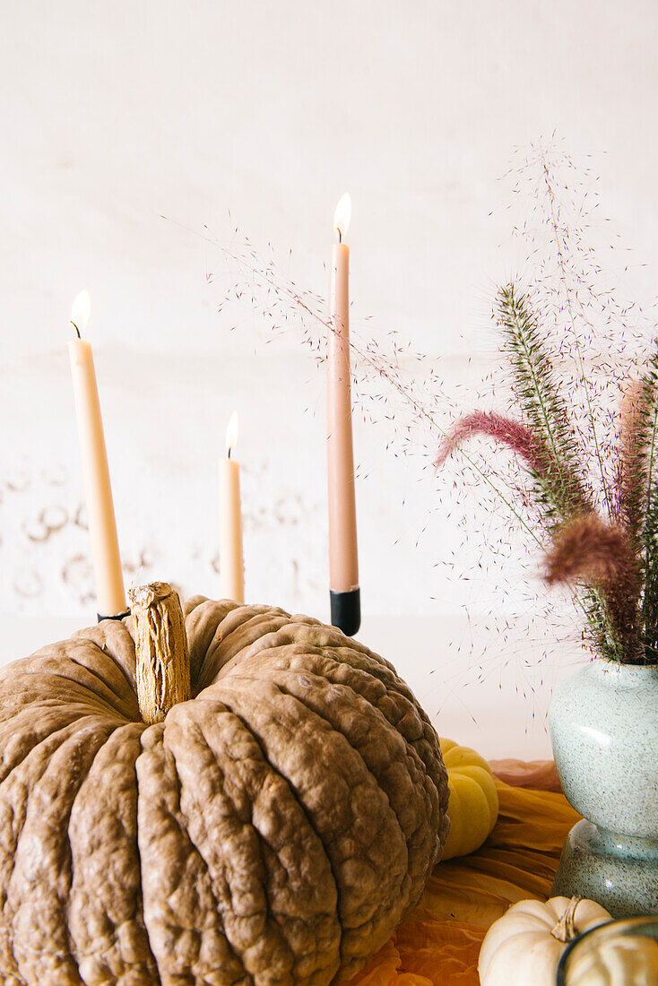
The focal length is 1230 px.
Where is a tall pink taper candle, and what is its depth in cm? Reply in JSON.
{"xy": [341, 440], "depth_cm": 91.4}
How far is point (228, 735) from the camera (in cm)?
71.5
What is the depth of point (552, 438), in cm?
78.9
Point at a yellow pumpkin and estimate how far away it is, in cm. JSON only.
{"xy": [468, 799], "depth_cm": 89.3}
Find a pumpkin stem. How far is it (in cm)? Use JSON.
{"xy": [160, 650], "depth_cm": 77.3}
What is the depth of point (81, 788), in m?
0.706
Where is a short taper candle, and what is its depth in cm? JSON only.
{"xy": [231, 520], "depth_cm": 100.6}
